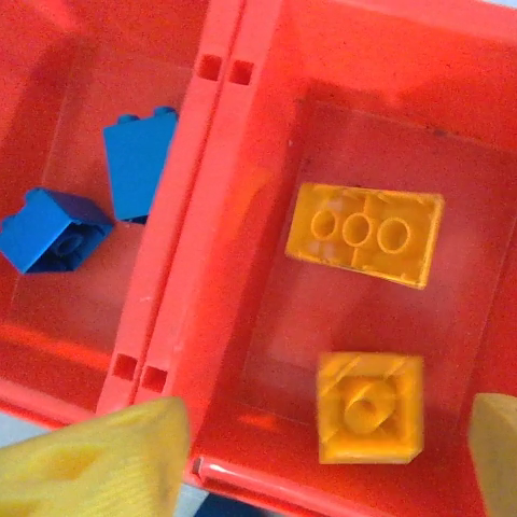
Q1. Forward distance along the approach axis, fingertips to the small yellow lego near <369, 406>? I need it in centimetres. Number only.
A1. 4.3

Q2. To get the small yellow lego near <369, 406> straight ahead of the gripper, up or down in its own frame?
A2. down

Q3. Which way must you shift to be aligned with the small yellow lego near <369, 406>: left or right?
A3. right

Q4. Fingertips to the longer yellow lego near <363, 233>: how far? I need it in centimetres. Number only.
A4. 8.8

